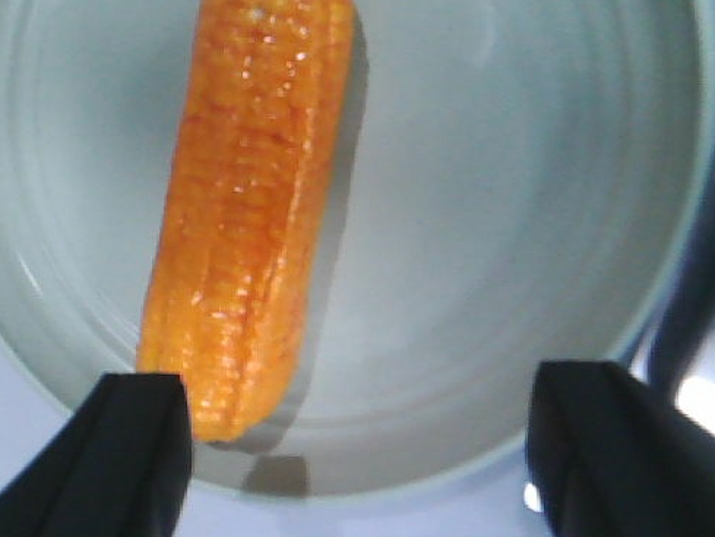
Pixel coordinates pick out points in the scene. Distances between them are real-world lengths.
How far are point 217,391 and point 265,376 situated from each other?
12mm

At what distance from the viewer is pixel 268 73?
0.520 feet

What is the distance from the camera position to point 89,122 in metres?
0.21

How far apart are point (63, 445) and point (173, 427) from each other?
15 mm

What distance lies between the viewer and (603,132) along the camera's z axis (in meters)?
0.18

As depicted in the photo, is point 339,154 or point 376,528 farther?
point 376,528

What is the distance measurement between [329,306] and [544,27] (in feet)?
0.31

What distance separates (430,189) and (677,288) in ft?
0.21

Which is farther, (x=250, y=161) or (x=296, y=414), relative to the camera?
(x=296, y=414)

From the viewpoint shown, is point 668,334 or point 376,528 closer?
point 668,334

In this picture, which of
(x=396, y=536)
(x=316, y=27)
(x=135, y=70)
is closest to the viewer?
(x=316, y=27)

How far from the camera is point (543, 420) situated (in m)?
0.11

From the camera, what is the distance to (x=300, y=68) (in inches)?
6.24

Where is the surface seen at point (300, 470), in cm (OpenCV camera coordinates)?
(-1.5, 5.4, 19.8)

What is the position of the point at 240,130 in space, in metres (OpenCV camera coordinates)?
(-0.027, -0.031, 0.162)

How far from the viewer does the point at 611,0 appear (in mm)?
172

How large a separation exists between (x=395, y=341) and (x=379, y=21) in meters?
0.09

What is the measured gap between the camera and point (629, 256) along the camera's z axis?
173 millimetres

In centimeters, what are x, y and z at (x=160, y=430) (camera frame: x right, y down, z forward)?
(-2.7, 2.2, 9.9)

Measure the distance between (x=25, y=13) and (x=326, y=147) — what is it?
0.325 feet

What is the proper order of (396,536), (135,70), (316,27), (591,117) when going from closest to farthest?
(316,27)
(591,117)
(135,70)
(396,536)

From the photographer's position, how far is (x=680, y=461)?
8.5cm

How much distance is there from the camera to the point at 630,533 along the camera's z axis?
3.10 inches
